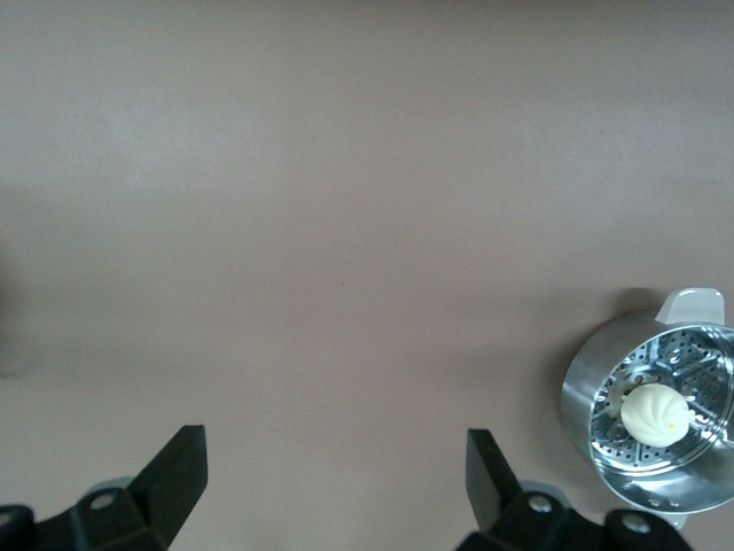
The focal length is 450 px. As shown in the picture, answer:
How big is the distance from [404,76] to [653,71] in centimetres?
29.6

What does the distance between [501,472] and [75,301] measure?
1.961 ft

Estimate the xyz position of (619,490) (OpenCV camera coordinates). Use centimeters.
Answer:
(31.0, 26.5, 54.5)

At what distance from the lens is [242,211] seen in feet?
1.77

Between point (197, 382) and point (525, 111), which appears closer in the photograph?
point (525, 111)

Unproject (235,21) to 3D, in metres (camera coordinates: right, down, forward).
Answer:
(-0.153, -0.292, 0.501)

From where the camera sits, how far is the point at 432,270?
55.7cm

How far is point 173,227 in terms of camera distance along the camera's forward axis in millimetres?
541

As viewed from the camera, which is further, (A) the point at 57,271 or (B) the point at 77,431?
(B) the point at 77,431

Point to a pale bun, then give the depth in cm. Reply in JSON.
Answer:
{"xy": [655, 416], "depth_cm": 54.4}

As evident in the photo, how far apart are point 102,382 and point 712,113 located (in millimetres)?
834

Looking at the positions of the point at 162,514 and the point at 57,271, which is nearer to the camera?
the point at 162,514

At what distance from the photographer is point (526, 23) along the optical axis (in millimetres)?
508

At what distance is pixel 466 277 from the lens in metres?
0.56

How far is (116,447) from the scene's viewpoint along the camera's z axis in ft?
1.94

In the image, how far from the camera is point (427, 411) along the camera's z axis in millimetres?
591

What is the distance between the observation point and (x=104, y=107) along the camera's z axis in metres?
0.52

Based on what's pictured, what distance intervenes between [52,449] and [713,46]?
97.3 centimetres
